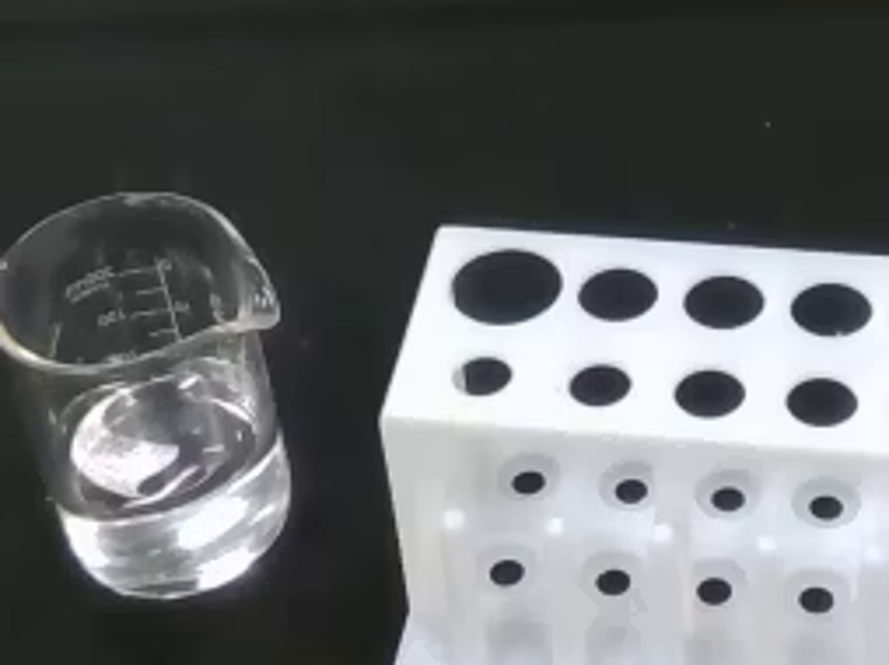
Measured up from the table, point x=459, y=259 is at 8.7 cm.
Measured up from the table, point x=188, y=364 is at 8.4 cm.
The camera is 49.9 cm above the table.
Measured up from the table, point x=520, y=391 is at 8.9 cm.
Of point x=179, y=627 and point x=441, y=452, point x=441, y=452 is higher.
